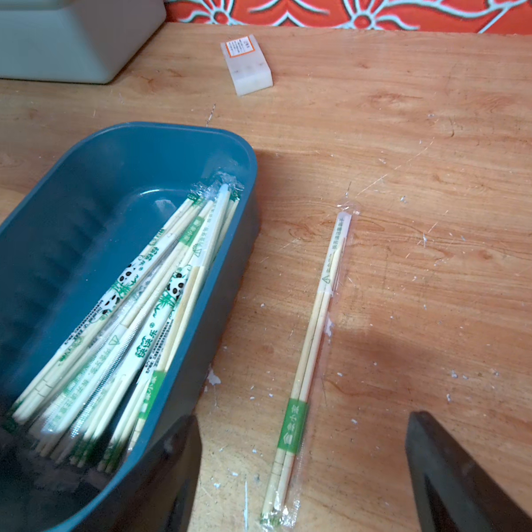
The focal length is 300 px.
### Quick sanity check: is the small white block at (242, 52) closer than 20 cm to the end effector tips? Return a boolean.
false

